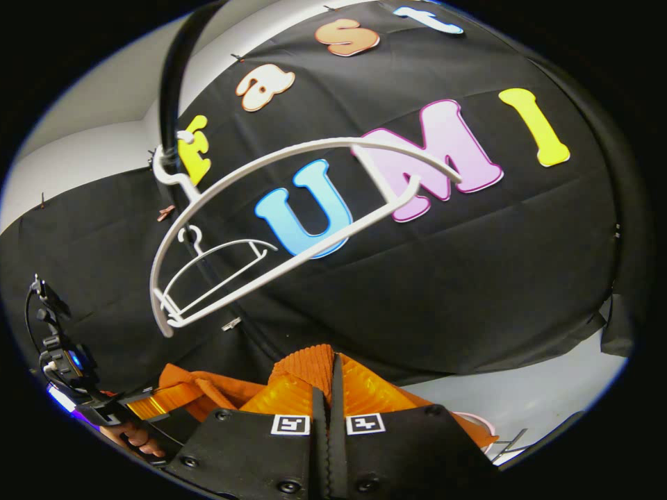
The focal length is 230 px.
viewer distance to the garment near x=303, y=364: 11.3 centimeters
the spot at pixel x=293, y=115 distance from viewpoint: 60.6 centimeters
more distant: the spot at pixel x=436, y=337 or the spot at pixel x=249, y=356: The spot at pixel x=249, y=356
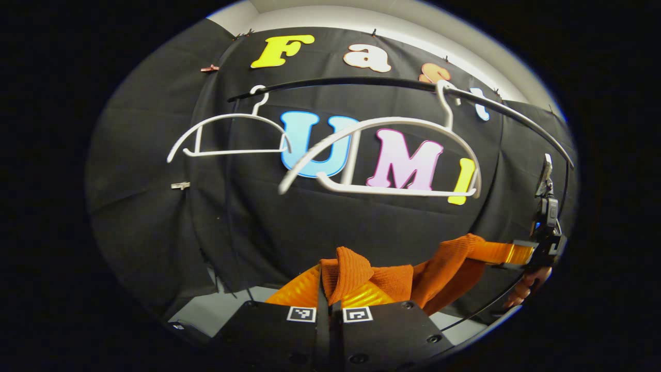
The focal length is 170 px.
viewer distance to the spot at pixel x=323, y=207: 71.6 centimeters
the black rail near x=361, y=81 distance from viewpoint: 21.0 centimeters
more distant: the spot at pixel x=465, y=196 or the spot at pixel x=336, y=71: The spot at pixel x=465, y=196
